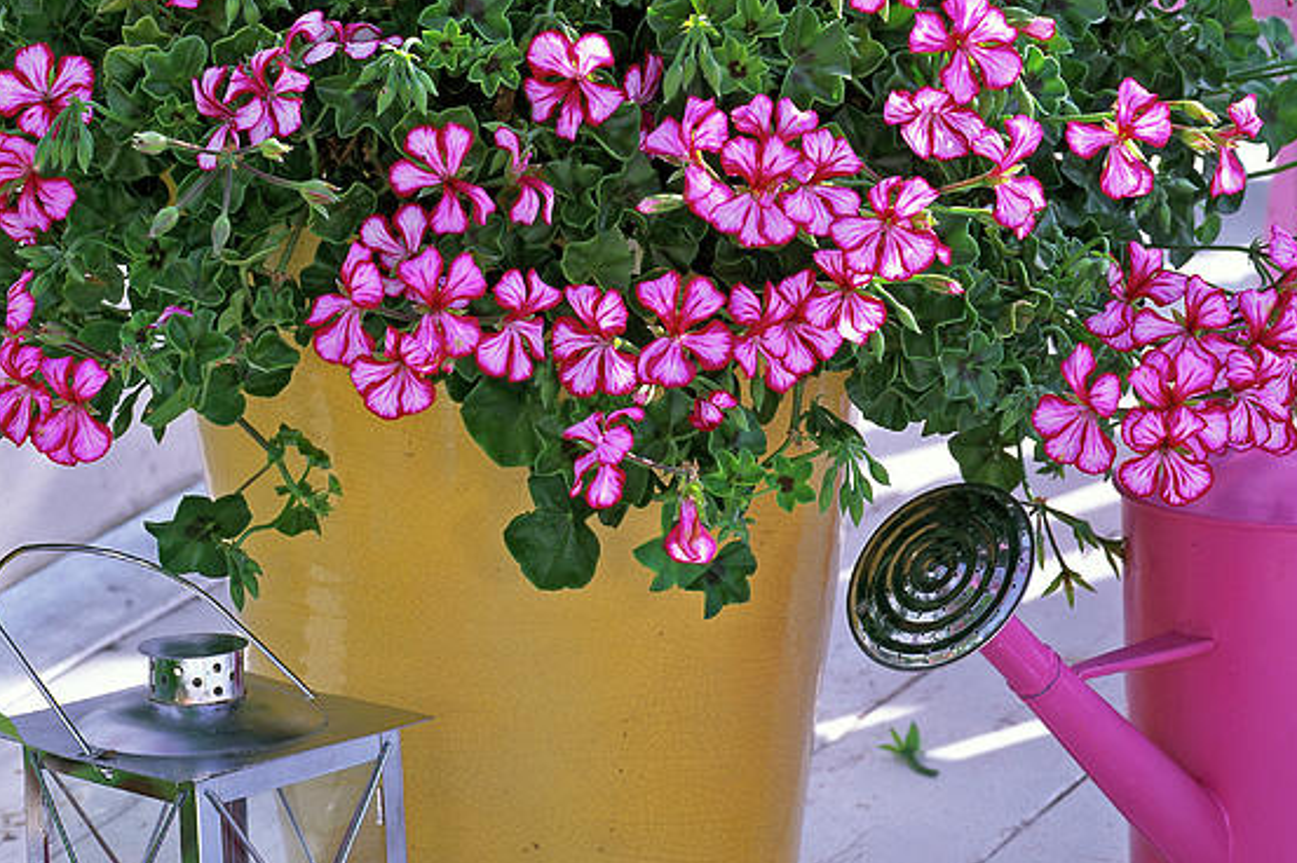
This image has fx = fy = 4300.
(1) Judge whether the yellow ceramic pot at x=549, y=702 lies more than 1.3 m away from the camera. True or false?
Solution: True
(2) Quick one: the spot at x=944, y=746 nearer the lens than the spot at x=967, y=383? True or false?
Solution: False
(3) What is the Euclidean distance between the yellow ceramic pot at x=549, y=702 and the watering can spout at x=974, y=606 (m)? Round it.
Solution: 0.2 m
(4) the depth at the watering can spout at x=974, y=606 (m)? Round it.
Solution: The watering can spout at x=974, y=606 sits about 1.9 m away.
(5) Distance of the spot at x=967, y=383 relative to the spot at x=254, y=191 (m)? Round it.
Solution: 0.3 m or so.
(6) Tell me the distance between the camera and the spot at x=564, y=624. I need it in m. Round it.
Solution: The spot at x=564, y=624 sits about 2.0 m away.
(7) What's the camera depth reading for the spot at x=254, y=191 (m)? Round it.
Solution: About 1.9 m from the camera.
